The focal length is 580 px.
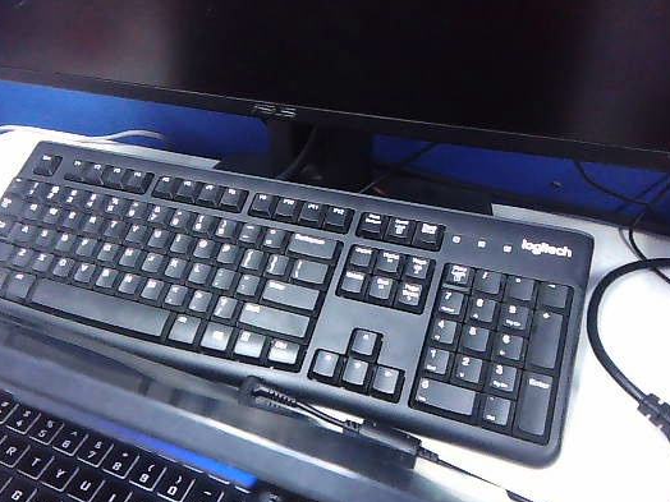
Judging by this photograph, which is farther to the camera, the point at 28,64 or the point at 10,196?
the point at 10,196

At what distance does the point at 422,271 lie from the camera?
1.226ft

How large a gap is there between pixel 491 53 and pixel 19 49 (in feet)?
1.038

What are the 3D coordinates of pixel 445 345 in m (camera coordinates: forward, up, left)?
(0.350, -0.057, -0.067)

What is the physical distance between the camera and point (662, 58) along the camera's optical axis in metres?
0.259

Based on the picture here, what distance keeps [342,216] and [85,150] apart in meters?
0.237

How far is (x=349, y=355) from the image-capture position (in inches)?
14.11

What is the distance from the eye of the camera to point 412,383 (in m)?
0.344

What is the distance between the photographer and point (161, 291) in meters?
0.400

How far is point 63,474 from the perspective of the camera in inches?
12.45

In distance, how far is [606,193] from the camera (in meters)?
0.477

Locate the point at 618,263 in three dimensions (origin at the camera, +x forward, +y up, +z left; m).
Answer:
(0.438, -0.010, -0.210)

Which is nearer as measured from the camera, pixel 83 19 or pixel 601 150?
pixel 601 150

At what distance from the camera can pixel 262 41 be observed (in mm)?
326

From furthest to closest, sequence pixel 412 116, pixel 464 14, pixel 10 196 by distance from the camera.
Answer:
pixel 10 196, pixel 412 116, pixel 464 14

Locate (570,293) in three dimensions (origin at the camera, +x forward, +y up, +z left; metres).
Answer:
(0.351, -0.025, -0.141)

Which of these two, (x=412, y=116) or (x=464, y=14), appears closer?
(x=464, y=14)

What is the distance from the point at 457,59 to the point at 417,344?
0.540 ft

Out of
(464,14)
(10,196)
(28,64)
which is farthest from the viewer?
(10,196)

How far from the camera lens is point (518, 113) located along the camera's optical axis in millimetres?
301

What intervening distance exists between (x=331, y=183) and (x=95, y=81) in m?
0.176

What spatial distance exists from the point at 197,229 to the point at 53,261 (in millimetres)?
113

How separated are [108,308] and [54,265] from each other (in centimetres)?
6.5
